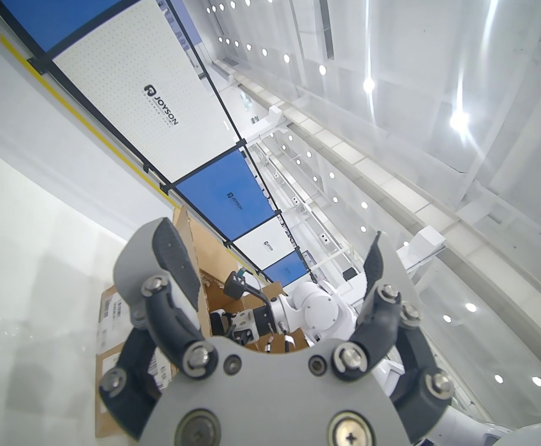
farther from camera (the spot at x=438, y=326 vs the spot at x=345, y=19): The spot at x=438, y=326
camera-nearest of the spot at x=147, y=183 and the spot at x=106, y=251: The spot at x=106, y=251
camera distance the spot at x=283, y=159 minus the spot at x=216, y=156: 19.2 feet
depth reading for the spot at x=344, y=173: 21.5 feet
